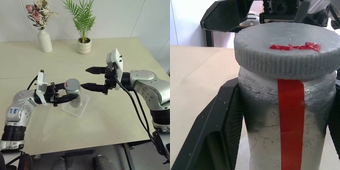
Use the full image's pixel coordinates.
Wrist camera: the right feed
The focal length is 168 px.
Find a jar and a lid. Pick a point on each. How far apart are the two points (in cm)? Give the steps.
Jar: at (288, 139), depth ≈ 7.3 cm
Lid: at (288, 54), depth ≈ 5.8 cm
Difference across the image ≈ 3.6 cm
Depth difference = 7.3 - 5.8 = 1.5 cm
Total distance = sqrt(difference across the image^2 + depth difference^2) = sqrt(3.6^2 + 1.5^2) = 3.9 cm
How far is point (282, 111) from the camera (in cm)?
6.6
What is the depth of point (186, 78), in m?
0.449
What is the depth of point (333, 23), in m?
0.295
